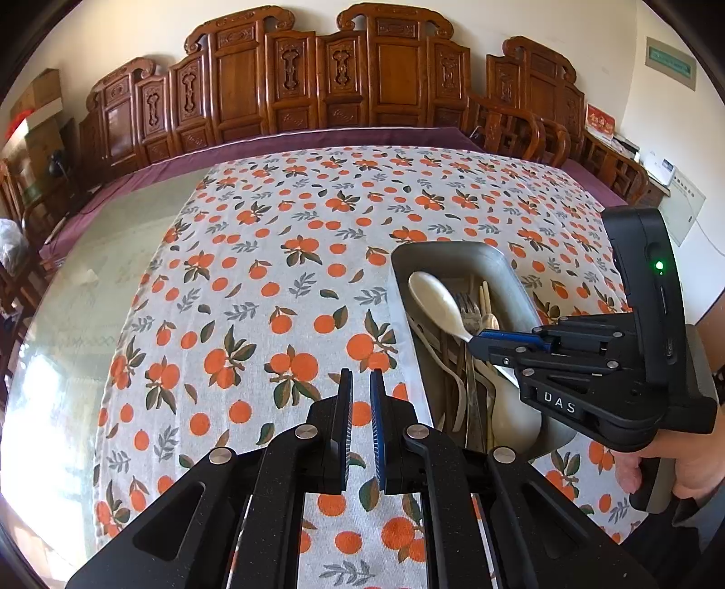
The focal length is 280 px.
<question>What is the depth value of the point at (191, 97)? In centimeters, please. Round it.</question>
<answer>82 cm</answer>
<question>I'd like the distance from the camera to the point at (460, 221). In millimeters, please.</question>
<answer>381 mm</answer>
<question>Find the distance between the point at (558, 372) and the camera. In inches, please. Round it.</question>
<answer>5 in</answer>
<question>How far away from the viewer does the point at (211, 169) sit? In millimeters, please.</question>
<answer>523 mm</answer>
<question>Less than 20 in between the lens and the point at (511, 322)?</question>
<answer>yes</answer>
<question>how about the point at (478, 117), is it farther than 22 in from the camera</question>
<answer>yes</answer>
